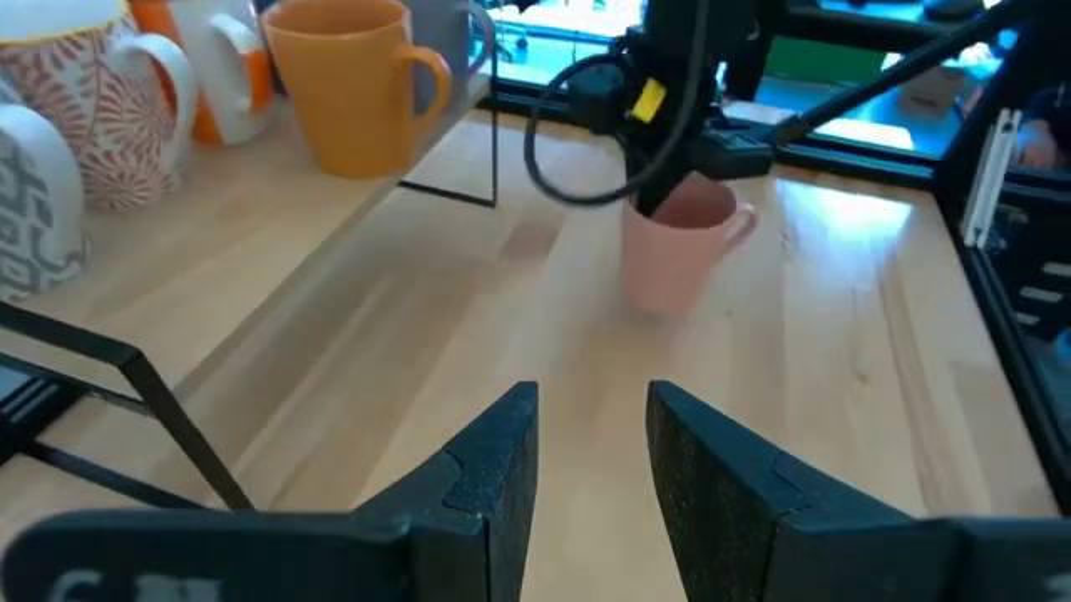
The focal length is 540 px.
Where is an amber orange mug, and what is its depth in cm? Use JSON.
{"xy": [347, 56], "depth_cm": 31.5}
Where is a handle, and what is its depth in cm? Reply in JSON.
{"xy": [255, 99], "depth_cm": 36.7}
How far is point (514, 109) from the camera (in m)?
0.790
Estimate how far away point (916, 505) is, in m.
0.385
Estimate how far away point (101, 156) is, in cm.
30.6
